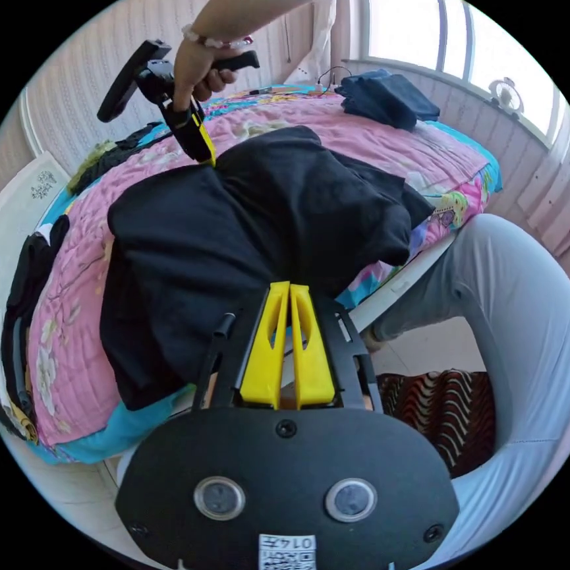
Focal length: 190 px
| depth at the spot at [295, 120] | 58 centimetres. |
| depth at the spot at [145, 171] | 49 centimetres. |
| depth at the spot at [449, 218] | 32 centimetres. |
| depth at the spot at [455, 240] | 36 centimetres. |
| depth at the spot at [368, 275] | 28 centimetres. |
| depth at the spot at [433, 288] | 43 centimetres. |
